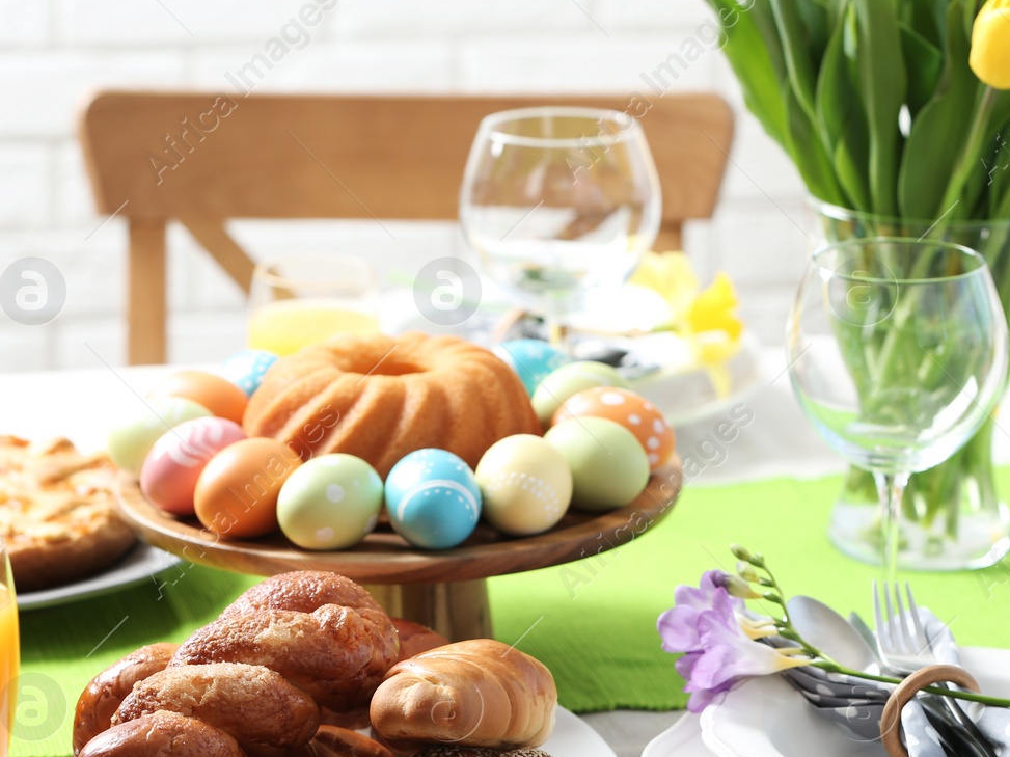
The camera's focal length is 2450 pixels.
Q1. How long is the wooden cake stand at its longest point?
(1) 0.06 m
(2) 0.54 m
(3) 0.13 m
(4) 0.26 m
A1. (4) 0.26 m

